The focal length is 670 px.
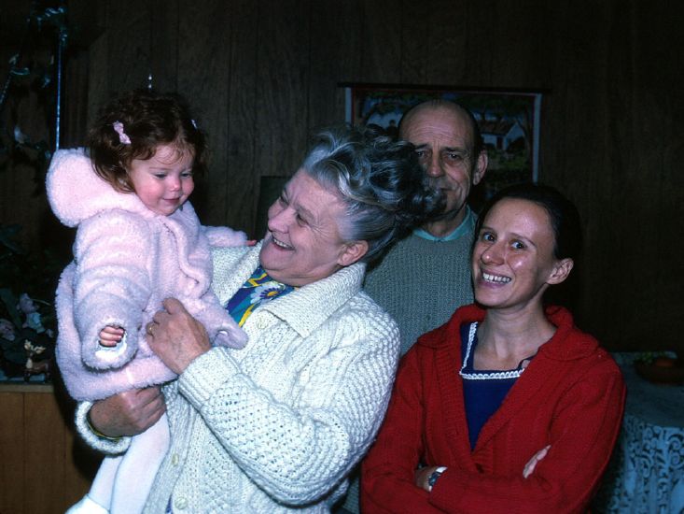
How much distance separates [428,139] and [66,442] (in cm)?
180

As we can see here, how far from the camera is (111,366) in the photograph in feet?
4.59

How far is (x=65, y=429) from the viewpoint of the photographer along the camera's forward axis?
2.61 m

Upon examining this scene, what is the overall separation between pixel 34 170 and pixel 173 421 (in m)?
2.34

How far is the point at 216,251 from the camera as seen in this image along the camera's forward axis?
1.79 meters

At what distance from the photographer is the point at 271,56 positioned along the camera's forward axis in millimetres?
3580

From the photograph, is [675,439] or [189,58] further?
[189,58]

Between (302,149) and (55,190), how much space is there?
222 centimetres

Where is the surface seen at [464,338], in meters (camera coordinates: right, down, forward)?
(0.33, 0.22, 1.83)

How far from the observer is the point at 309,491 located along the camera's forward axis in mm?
1367

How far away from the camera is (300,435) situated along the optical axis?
131 cm

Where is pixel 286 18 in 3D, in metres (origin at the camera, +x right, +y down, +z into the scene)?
(-0.29, -1.26, 3.56)

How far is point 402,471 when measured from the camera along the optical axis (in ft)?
5.34

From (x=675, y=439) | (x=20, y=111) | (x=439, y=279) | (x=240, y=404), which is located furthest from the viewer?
(x=20, y=111)

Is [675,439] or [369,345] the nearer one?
[369,345]

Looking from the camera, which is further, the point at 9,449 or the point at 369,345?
the point at 9,449

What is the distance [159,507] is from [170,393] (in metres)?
0.26

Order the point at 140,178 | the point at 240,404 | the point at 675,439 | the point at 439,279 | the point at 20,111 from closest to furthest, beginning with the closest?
1. the point at 240,404
2. the point at 140,178
3. the point at 439,279
4. the point at 675,439
5. the point at 20,111

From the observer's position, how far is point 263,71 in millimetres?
3582

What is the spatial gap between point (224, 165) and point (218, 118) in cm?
25

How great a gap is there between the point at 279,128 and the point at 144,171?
2.14 metres

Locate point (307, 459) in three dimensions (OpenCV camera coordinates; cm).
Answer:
(-7, 40, 132)

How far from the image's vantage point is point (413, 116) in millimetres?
2133
